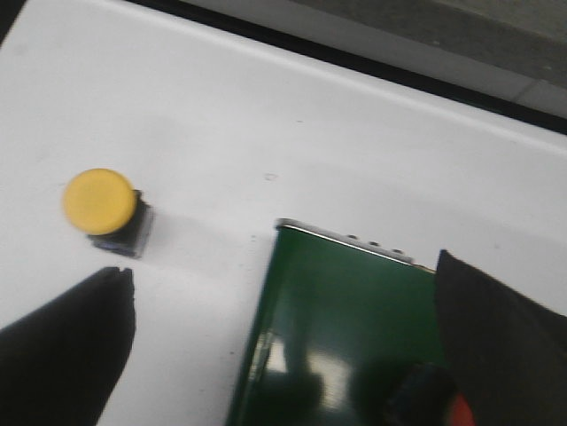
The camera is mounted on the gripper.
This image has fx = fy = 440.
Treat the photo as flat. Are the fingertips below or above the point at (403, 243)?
Below.

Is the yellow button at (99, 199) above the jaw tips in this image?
Yes.

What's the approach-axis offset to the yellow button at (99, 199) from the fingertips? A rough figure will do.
Around 13 centimeters.

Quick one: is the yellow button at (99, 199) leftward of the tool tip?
Yes.

